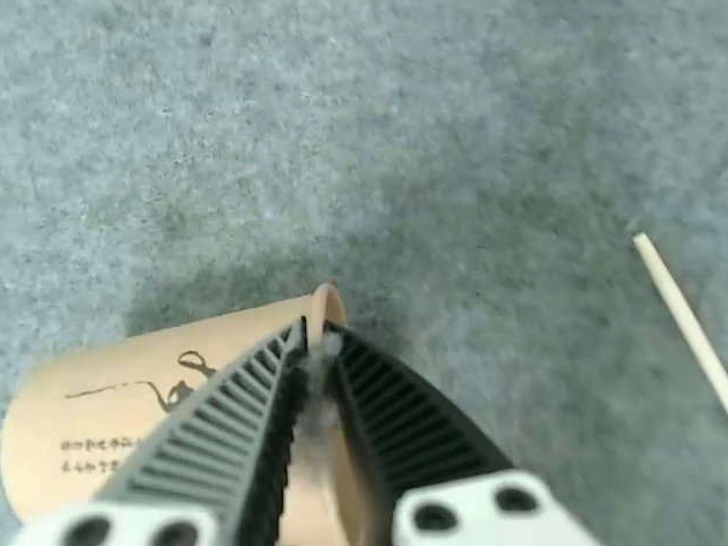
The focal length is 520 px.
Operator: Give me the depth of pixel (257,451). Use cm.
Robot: 9.0 cm
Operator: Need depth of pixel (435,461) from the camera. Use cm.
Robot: 8.7 cm
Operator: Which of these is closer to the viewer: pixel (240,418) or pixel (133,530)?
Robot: Pixel (133,530)
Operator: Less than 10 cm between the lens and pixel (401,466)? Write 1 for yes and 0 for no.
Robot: 1
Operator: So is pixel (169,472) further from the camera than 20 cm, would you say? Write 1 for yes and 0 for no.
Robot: 0
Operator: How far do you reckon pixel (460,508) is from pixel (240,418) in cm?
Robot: 4.3 cm
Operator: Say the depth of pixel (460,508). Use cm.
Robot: 7.5 cm
